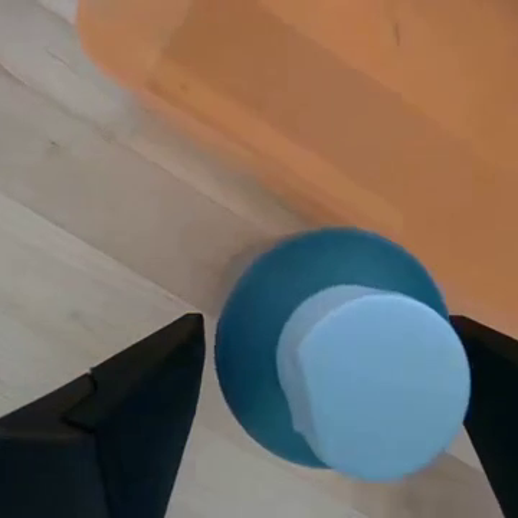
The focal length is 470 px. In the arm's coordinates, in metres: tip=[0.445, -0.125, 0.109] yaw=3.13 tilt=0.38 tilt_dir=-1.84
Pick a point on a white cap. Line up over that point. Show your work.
White cap: pixel (374, 380)
Where the gripper would land: (330, 334)
Offset right in the picture: about 0.001 m
Offset up in the picture: about -0.003 m
Picture right, in the arm's axes = (cos(yaw), sin(yaw)) = (cos(3.13), sin(3.13)) = (-1.000, 0.012)
Picture up, in the arm's axes = (-sin(yaw), cos(yaw)) = (-0.012, -1.000)
Move = offset right * picture right + offset up * picture up = 0.001 * (-1.000, 0.012) + (-0.003) * (-0.012, -1.000) = (-0.001, 0.003) m
Target = tip + move = (0.445, -0.125) + (-0.001, 0.003) = (0.444, -0.122) m
Distance to move = sqrt((-0.001)^2 + 0.003^2) = 0.003 m
Lined up before the move (within 0.02 m)? 0.003 < 0.02, so yes
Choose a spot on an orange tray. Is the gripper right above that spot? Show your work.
Orange tray: pixel (403, 131)
Where the gripper would land: (330, 334)
Offset right in the picture: about 0.062 m
Offset up in the picture: about 0.083 m
Picture right, in the arm's axes = (cos(yaw), sin(yaw)) = (cos(3.13), sin(3.13)) = (-1.000, 0.012)
Picture up, in the arm's axes = (-sin(yaw), cos(yaw)) = (-0.012, -1.000)
Move = offset right * picture right + offset up * picture up = 0.062 * (-1.000, 0.012) + 0.083 * (-0.012, -1.000) = (-0.063, -0.082) m
Target = tip + move = (0.445, -0.125) + (-0.063, -0.082) = (0.382, -0.207) m
Distance to move = sqrt((-0.063)^2 + (-0.082)^2) = 0.103 m
Lined up (within 0.02 m)? 0.103 >= 0.02, so no
